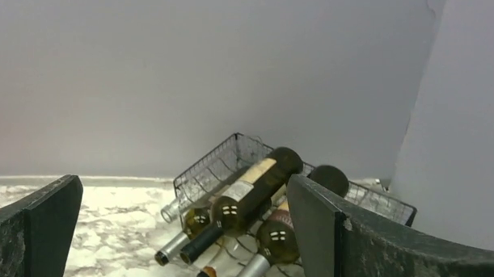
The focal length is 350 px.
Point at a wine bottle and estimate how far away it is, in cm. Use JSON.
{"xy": [196, 218], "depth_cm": 69.0}
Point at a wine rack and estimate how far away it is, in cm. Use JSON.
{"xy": [242, 149], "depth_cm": 74.3}
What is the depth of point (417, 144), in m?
0.698
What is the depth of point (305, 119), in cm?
75.3
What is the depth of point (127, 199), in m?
0.846
